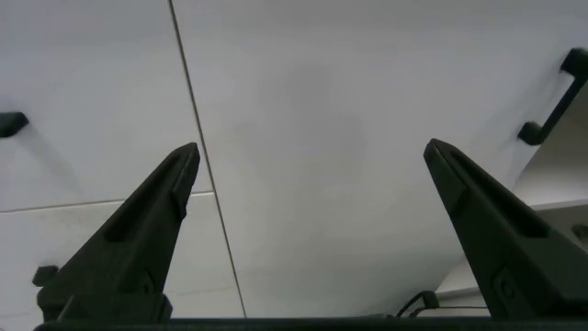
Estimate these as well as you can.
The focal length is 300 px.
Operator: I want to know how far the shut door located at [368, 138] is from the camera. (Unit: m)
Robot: about 0.315 m
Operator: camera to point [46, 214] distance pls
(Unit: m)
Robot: about 0.330 m
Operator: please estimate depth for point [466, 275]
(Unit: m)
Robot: about 0.679 m
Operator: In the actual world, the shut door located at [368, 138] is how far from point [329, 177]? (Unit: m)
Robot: about 0.065 m
